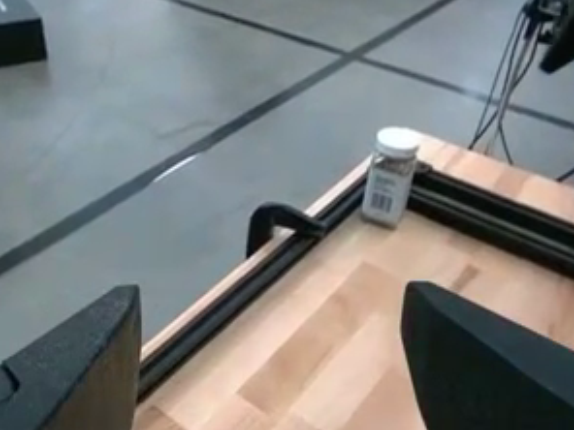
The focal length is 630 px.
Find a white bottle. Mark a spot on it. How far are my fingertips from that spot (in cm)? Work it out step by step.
Where the fingertips would meet: pixel (275, 309), depth ≈ 11.0 cm
White bottle: pixel (394, 157), depth ≈ 67.1 cm
Forward = object depth − fingertip depth = 67.1 − 11.0 = 56.1 cm
Right of the fingertips ≈ 18.0 cm
Down from the fingertips ≈ -6.4 cm
Total distance = √(forward² + right² + down²) = √(56.1² + 18.0² + (-6.4)²) = 59.3 cm
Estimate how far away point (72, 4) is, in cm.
379.4
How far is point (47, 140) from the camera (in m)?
2.550
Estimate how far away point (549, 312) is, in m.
0.613
